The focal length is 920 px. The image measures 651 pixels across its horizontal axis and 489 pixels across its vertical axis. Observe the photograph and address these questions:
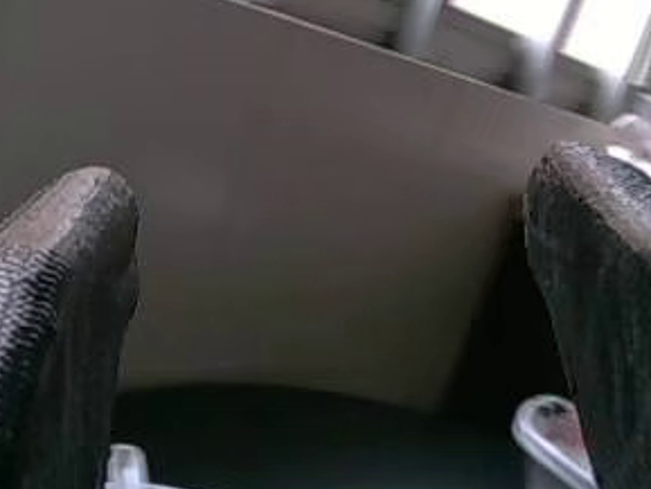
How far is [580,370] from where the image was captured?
0.306 ft

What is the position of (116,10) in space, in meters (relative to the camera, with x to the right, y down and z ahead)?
(-0.111, -0.124, 0.470)

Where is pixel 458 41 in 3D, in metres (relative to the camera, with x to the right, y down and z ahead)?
(0.123, -0.188, 0.844)

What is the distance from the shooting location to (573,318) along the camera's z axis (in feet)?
0.308

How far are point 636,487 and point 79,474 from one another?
0.150 ft

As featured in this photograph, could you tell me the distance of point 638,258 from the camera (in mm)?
78

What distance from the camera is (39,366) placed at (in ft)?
0.210

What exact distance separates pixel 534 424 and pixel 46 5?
1.326 feet

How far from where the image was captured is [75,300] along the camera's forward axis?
2.87 inches

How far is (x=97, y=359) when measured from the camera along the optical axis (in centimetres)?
8.1

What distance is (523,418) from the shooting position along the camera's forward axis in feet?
1.994

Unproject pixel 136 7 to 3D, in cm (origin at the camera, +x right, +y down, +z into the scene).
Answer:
(-10.2, -12.7, 47.8)

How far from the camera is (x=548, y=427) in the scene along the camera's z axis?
63.4 cm

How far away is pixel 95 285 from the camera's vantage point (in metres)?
0.080
